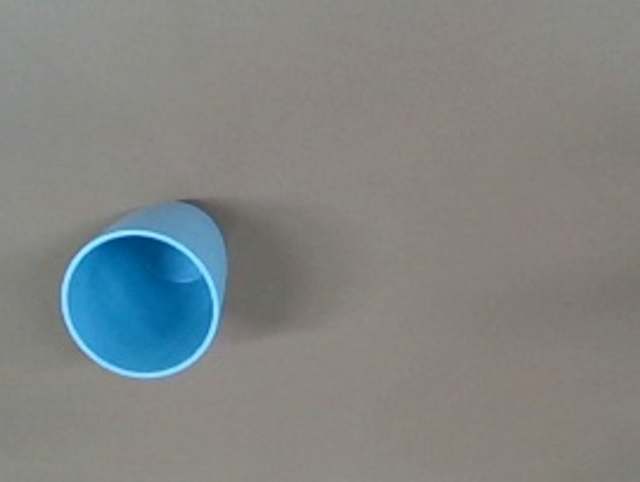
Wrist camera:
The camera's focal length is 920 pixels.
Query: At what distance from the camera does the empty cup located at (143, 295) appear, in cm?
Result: Around 52.6 centimetres.
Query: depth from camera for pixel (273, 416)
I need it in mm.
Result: Roughly 586 millimetres.
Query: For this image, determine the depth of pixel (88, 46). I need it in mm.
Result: Close to 522 millimetres.
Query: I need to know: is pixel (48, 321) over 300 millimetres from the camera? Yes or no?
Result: yes
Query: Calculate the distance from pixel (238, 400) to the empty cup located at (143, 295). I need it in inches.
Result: I'd say 4.0 inches.
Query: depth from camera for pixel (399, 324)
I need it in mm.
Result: Looks like 565 millimetres.
